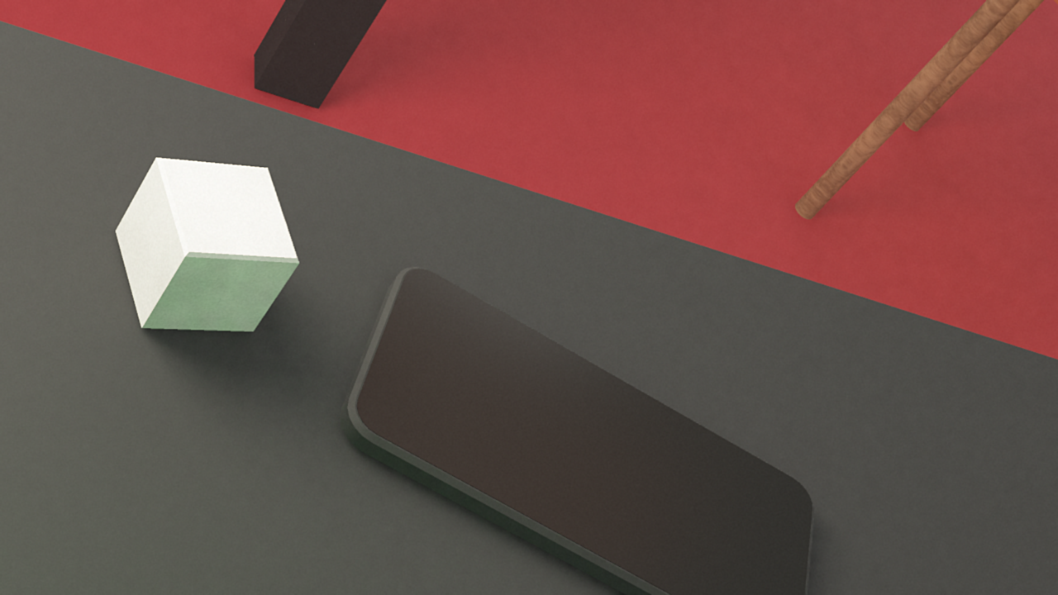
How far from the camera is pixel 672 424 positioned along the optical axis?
0.532 m

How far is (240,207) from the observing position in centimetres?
45.8

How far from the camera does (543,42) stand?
7.122 ft

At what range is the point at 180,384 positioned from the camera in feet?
1.491

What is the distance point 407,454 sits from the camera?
1.539ft

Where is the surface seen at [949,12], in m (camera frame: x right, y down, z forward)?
(0.682, -0.462, 2.826)

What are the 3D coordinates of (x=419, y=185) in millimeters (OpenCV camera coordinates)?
(-35, -36, 553)

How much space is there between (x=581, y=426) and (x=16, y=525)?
0.172m

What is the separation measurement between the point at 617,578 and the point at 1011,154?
7.476 ft

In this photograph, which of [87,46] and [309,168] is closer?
[309,168]

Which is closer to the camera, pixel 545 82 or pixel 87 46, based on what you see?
pixel 87 46

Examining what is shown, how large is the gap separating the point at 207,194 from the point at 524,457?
4.53 inches

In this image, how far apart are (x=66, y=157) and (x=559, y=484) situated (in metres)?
0.165

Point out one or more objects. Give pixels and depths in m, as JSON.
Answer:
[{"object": "block", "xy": [205, 246], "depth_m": 0.443}]

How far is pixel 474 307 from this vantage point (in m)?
0.518

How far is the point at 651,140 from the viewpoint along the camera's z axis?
2.160 metres

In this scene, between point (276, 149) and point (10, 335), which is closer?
point (10, 335)

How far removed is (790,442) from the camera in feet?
1.867
